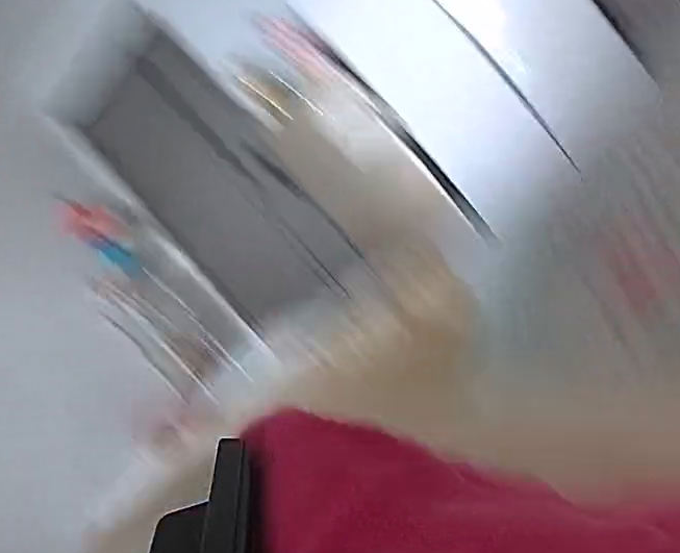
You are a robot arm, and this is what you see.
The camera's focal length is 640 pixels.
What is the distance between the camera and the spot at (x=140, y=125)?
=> Depth: 2.842 metres.
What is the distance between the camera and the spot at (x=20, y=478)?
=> Depth: 2.272 metres.
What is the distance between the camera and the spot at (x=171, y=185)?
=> Depth: 2.987 metres.
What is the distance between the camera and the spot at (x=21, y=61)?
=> Depth: 2.752 metres.
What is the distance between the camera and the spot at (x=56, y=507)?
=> Depth: 2.318 metres.
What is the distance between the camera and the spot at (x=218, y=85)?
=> Depth: 2.415 metres.
